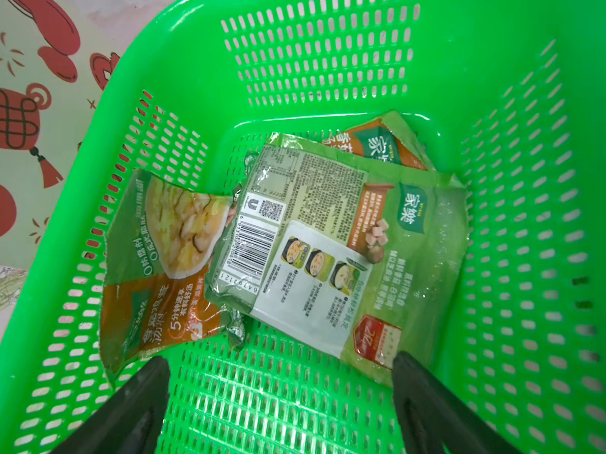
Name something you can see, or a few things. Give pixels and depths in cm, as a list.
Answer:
- green basket [507,117]: 14.1 cm

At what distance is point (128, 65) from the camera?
0.171 metres

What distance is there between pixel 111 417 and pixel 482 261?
0.170 metres

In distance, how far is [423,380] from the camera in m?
0.083

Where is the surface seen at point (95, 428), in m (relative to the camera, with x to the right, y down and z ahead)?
(-0.051, 0.046, 0.058)

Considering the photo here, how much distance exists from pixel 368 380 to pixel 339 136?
16.0 centimetres

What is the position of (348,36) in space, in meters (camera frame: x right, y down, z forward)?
(0.030, -0.121, 0.175)

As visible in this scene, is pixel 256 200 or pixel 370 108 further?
pixel 370 108

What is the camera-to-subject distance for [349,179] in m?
0.178

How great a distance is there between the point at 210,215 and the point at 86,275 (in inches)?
3.62

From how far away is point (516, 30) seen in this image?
12.9 centimetres

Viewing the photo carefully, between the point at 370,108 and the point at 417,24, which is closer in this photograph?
the point at 417,24

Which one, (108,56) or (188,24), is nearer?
(188,24)

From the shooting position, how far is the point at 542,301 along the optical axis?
111mm

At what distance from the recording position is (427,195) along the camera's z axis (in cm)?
17.2

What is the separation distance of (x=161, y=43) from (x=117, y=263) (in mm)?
154

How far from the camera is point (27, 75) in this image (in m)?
0.150

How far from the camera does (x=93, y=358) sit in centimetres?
15.6
